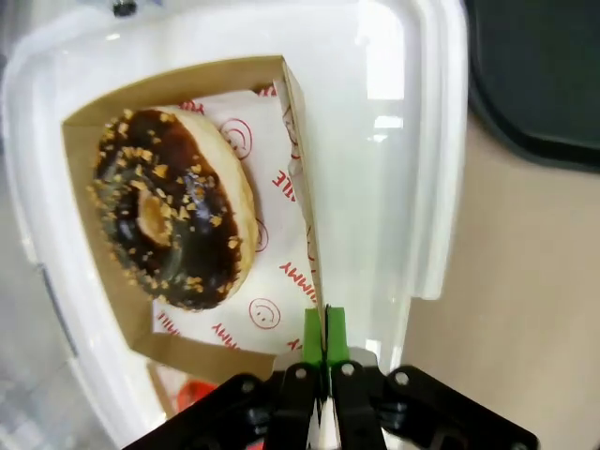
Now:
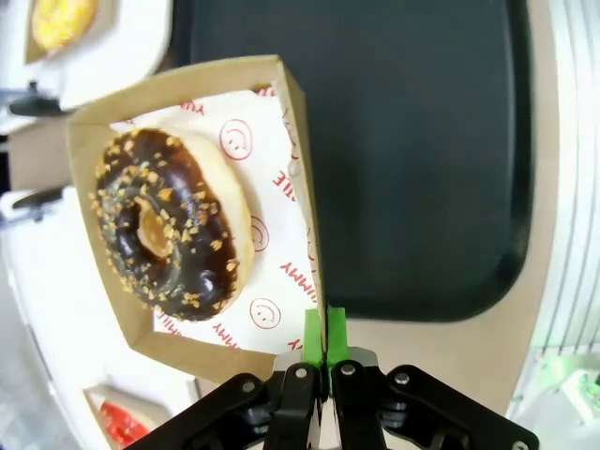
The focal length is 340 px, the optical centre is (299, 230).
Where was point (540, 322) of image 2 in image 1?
out of view
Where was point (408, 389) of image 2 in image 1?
on the gripper
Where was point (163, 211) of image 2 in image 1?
moved
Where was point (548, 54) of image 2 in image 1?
out of view
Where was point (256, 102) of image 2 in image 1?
moved
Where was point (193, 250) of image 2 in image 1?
moved
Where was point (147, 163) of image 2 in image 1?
moved
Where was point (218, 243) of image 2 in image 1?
moved
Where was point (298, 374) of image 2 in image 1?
on the gripper
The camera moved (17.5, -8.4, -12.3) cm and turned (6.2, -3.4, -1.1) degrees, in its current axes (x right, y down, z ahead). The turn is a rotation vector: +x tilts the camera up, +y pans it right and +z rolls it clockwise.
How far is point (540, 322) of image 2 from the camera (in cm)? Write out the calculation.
Same point in image 1: out of view, so can't triangulate
Depth by eye: about 30.9 cm
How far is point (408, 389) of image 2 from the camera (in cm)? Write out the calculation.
Same point in image 1: it moves with the camera, so can't triangulate
Depth by eye: about 9.0 cm
